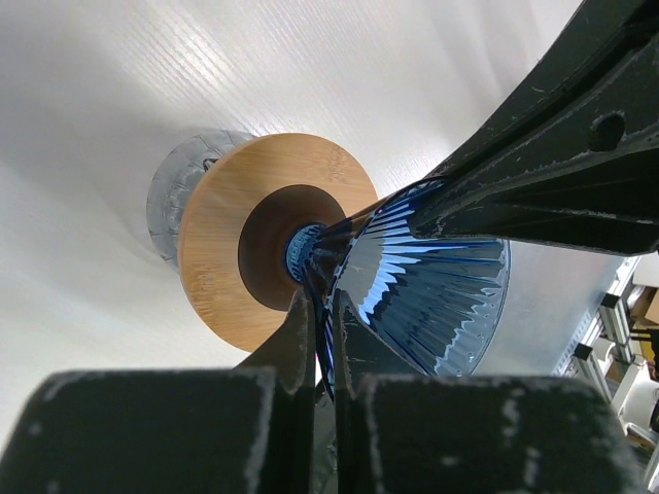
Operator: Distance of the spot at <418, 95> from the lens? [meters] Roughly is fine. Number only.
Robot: 0.38
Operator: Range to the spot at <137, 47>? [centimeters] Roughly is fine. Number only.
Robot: 24
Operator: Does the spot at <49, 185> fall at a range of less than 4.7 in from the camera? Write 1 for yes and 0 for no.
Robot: 0
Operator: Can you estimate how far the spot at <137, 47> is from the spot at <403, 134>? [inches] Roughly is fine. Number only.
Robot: 9
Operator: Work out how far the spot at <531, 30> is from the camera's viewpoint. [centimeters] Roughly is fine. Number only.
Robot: 46
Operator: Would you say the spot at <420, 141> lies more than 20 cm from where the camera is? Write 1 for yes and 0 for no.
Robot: 1
